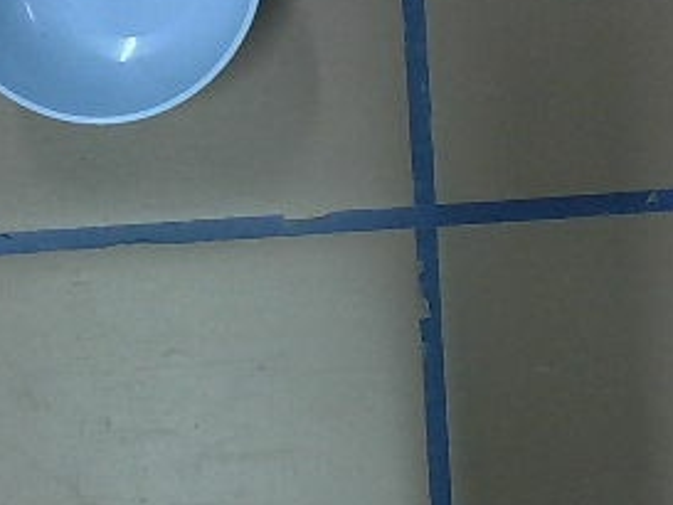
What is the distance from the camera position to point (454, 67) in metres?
0.513

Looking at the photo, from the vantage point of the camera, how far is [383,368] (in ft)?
1.721

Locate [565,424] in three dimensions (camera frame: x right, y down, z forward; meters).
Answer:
(0.106, 0.080, 0.525)

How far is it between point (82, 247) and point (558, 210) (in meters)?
0.217

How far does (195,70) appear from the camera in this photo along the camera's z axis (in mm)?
475

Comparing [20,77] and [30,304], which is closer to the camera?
[20,77]

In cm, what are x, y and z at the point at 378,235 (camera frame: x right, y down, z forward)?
(1.9, -0.8, 51.9)

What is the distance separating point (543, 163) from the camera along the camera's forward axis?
516 millimetres

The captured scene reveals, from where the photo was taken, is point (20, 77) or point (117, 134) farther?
point (117, 134)

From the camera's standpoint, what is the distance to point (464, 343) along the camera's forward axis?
52.3cm

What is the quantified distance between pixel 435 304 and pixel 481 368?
37 mm

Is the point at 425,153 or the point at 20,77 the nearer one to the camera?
the point at 20,77

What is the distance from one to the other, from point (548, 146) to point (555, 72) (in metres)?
0.033

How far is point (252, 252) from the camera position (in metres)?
0.521

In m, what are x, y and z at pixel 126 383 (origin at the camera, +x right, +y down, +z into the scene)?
(-0.097, 0.060, 0.527)

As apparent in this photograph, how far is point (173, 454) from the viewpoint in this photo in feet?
1.736

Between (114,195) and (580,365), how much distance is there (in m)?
0.226

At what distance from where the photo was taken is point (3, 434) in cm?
53.0

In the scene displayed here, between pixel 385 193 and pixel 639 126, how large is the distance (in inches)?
4.62

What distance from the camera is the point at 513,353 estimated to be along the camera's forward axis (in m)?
0.523

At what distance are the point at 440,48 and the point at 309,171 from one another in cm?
8.0
